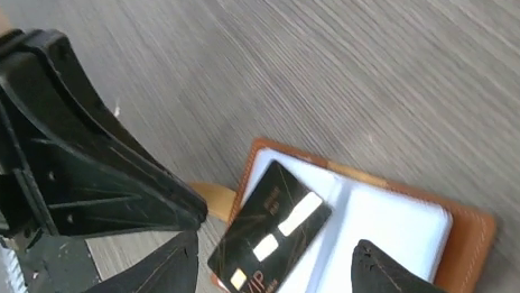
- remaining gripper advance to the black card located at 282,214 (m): 0.074
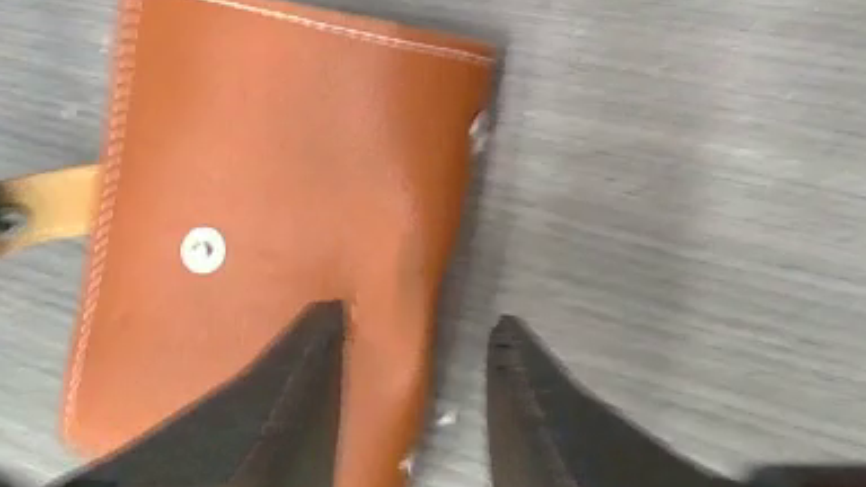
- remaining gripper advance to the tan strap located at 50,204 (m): 0.058
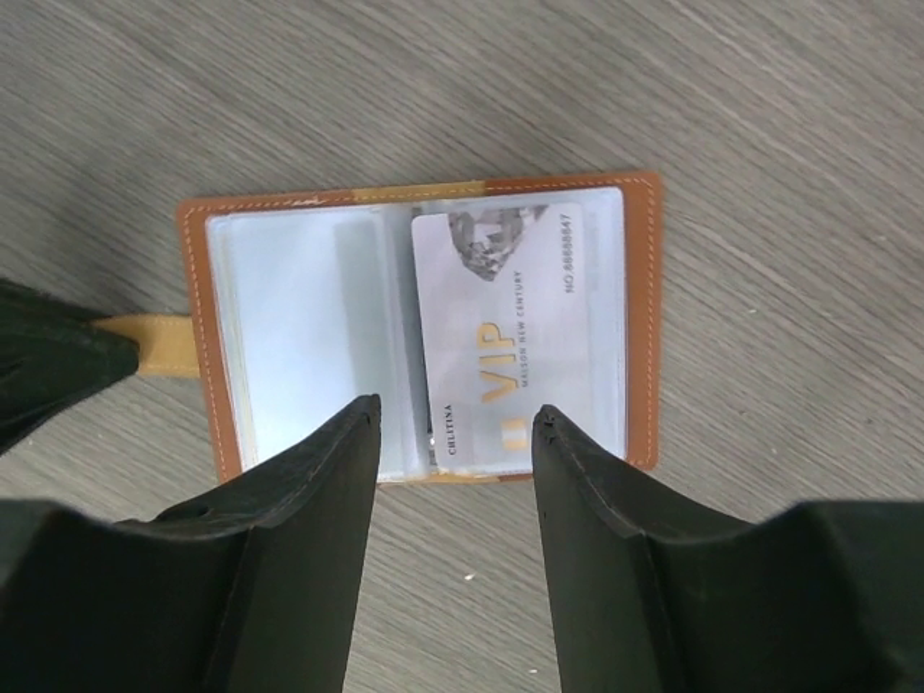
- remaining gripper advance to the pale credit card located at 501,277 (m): 0.051
